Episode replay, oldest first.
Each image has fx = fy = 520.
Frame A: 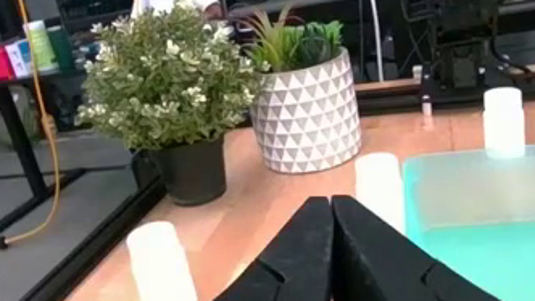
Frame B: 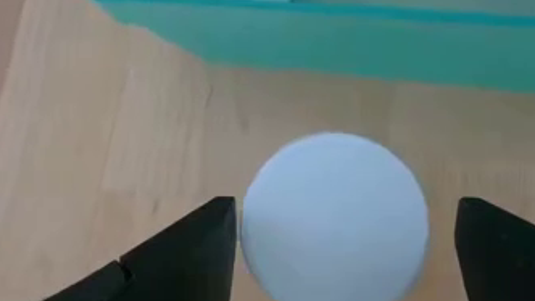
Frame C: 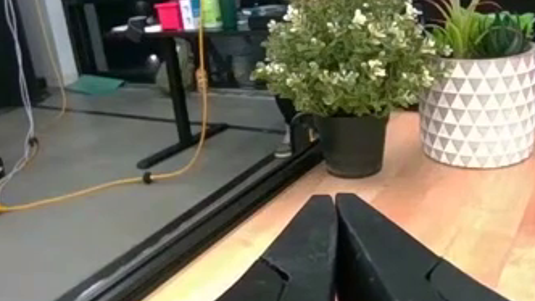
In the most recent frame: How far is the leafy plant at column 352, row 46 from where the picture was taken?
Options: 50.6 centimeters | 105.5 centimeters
50.6 centimeters
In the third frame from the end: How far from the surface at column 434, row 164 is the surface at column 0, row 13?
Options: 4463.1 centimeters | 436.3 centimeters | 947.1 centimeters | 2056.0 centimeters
436.3 centimeters
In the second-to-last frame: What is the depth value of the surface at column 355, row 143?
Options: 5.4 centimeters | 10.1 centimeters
10.1 centimeters
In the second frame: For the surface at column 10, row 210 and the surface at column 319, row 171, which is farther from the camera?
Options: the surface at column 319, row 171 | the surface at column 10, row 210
the surface at column 10, row 210
